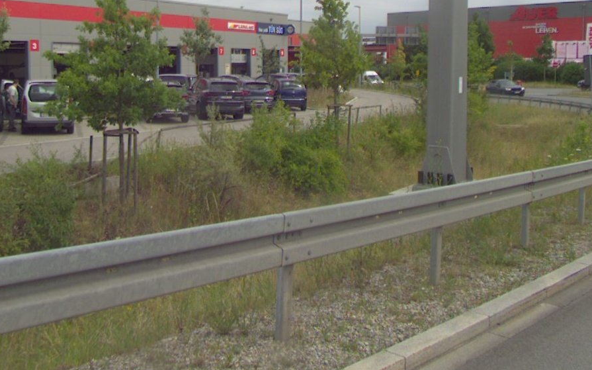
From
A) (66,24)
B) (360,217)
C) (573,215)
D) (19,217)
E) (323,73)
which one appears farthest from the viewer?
(66,24)

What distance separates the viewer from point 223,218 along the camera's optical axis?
16.3m

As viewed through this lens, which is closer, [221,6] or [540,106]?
[540,106]

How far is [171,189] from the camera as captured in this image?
16.3m

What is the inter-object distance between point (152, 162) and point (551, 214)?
9.28 meters

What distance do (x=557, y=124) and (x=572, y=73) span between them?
52913 millimetres

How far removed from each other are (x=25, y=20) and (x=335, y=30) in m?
25.0

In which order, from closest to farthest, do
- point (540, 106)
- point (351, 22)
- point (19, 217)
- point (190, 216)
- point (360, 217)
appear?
point (19, 217) → point (190, 216) → point (360, 217) → point (351, 22) → point (540, 106)

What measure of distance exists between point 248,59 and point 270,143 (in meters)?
43.3

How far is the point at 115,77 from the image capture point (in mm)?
13481

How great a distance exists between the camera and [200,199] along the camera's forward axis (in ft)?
51.3

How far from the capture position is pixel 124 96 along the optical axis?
1432cm

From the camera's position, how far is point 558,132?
121 feet

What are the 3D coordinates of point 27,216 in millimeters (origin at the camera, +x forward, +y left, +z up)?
(11696, 4948, -603)

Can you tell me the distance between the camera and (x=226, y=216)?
16354 mm

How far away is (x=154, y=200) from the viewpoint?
15116 mm

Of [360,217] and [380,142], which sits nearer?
[360,217]

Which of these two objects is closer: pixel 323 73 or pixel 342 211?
pixel 342 211

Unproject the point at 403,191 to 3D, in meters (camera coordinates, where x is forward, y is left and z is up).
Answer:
(9.13, -1.37, -0.06)

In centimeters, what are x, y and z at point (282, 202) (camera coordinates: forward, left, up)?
(1806, 39, -46)

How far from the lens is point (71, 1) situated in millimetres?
41734

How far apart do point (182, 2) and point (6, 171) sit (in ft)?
133

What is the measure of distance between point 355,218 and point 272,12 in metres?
47.7
